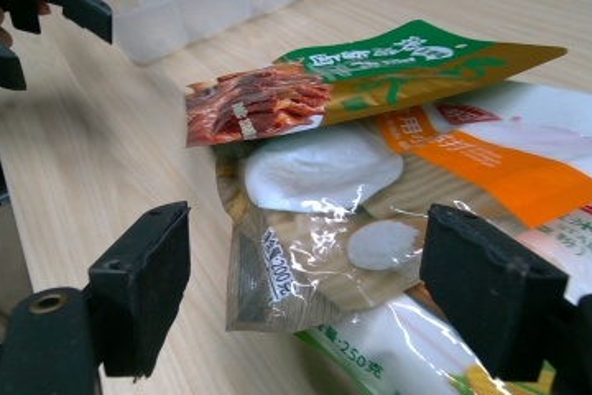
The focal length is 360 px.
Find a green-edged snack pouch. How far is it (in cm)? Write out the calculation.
Pixel: (333, 84)
Endpoints: (188, 118), (497, 42)
Size in pixels = sqrt((497 - 188)**2 + (118 - 42)**2) = 318 px
Physical size ~ 22.5 cm
Distance = focal length * physical size / size in pixels = 360 * 22.5 / 318 = 25.5 cm
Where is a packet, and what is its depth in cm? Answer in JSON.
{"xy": [331, 190], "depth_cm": 16.3}
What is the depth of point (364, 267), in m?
0.135
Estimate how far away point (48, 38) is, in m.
0.424
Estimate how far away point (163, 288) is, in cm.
8.0
